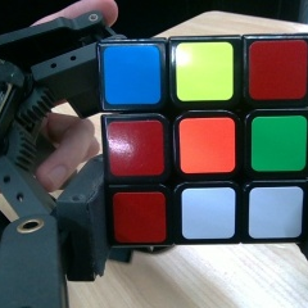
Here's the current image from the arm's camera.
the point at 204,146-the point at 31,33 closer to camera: The point at 204,146
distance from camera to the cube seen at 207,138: 7.4 centimeters
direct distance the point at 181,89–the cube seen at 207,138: 1.5 centimeters
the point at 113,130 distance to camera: 7.7 centimeters
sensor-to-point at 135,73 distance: 7.4 centimeters
